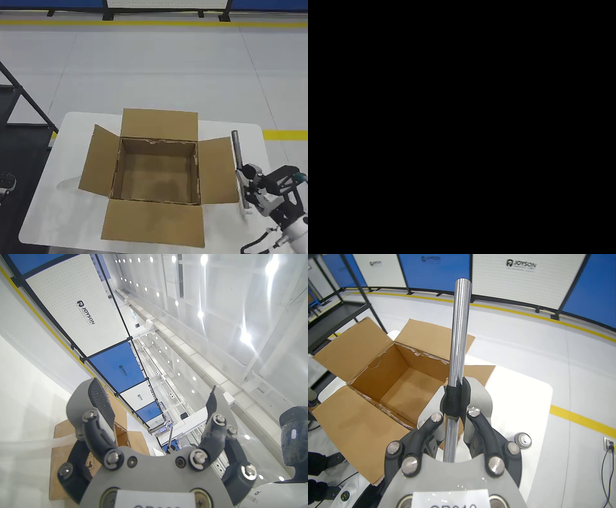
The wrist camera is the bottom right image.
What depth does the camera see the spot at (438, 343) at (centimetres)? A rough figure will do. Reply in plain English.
The depth of the spot at (438, 343) is 41 cm.
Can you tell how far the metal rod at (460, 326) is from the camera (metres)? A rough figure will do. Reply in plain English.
The distance between the lens and the metal rod at (460, 326) is 0.11 m.
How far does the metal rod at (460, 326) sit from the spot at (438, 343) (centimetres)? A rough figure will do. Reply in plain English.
distance from the spot at (438, 343) to the metal rod at (460, 326) is roughly 32 cm
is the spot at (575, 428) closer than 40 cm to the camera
no
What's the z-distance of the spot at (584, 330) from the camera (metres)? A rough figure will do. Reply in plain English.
The spot at (584, 330) lies at roughly 1.59 m from the camera.
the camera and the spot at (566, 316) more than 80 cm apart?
yes
